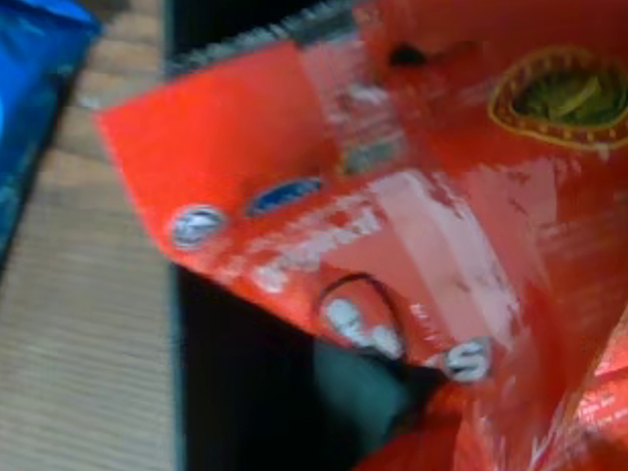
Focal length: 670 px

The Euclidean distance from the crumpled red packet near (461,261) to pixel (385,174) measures 2.1 centimeters.
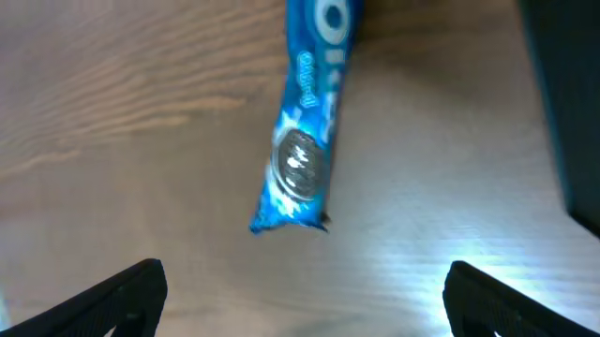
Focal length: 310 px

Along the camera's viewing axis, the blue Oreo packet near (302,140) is 18.1 centimeters out.
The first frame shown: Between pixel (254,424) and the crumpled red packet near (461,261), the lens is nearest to the crumpled red packet near (461,261).
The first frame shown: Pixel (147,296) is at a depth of 22.0 centimeters.
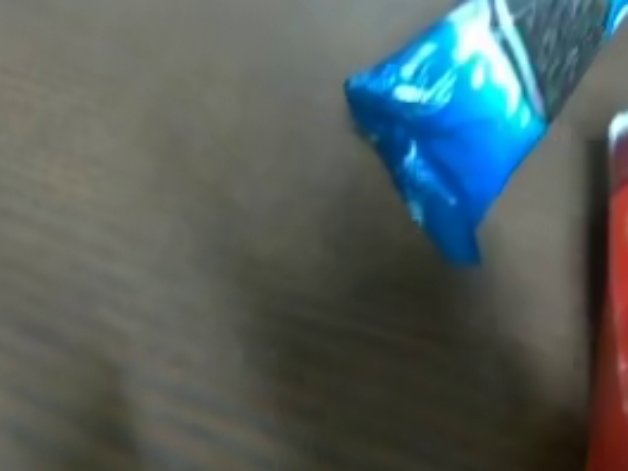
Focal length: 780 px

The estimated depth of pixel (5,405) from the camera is 17.5 centimeters.
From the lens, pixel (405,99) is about 17.9 centimeters away.
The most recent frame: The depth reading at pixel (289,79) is 22.9 centimeters.
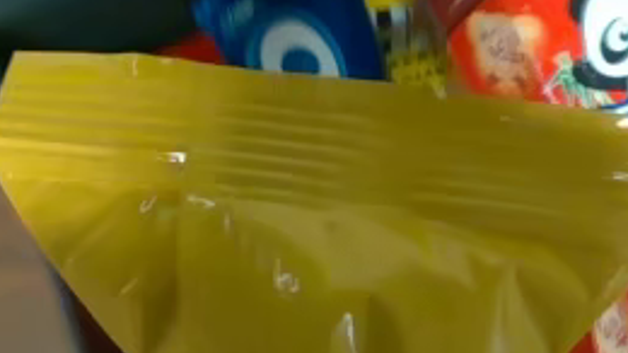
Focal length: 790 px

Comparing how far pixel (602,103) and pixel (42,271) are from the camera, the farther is pixel (42,271).
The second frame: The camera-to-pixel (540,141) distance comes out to 17.2 centimeters.
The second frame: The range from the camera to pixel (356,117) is 21.0 centimeters.
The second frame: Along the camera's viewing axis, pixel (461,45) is 17.9 centimeters out.
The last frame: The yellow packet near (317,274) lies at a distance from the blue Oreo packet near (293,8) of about 16.2 centimeters.
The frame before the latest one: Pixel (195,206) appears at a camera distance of 20.5 centimeters.
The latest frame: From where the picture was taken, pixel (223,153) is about 8.3 centimeters away.
